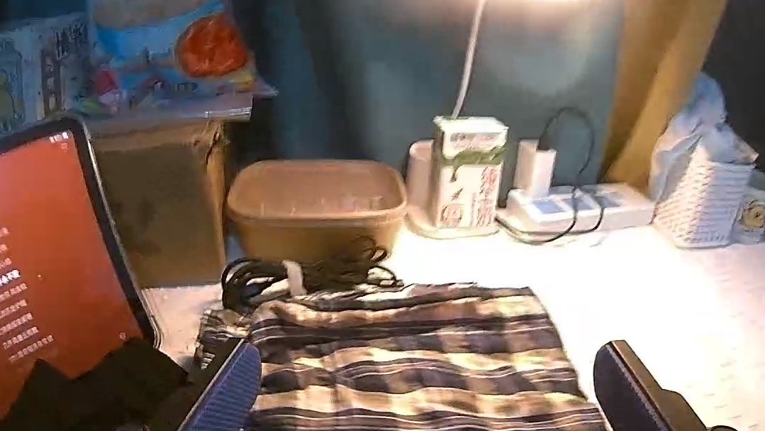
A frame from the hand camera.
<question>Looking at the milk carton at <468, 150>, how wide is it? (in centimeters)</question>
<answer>6.8 cm</answer>
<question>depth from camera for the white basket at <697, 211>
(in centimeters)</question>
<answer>43.4 cm</answer>
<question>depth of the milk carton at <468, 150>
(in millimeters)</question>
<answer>405 mm</answer>
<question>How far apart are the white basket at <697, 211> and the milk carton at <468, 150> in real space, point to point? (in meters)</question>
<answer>0.278 m</answer>
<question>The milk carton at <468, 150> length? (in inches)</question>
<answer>4.4 in</answer>
